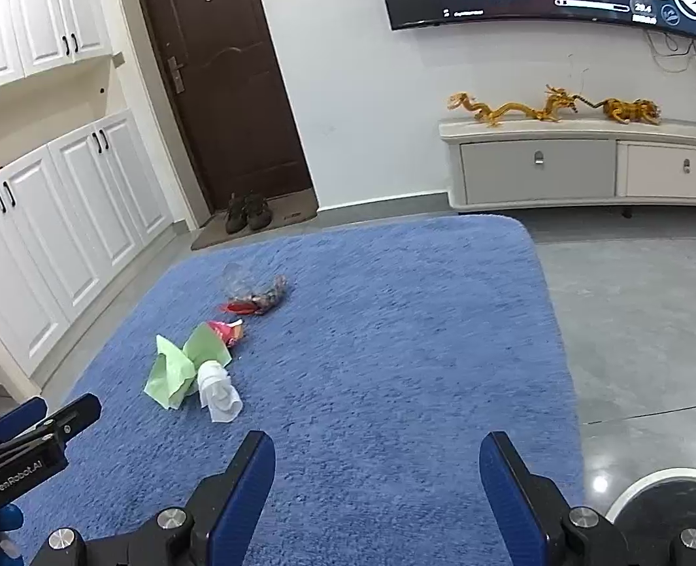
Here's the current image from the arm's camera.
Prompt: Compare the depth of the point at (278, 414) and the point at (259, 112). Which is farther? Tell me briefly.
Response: I'd go with the point at (259, 112).

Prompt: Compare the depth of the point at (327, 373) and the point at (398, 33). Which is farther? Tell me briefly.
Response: I'd go with the point at (398, 33).

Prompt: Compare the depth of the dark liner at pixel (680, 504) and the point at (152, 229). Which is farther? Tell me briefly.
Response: I'd go with the point at (152, 229).

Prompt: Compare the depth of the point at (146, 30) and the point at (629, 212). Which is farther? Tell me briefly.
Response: I'd go with the point at (146, 30).

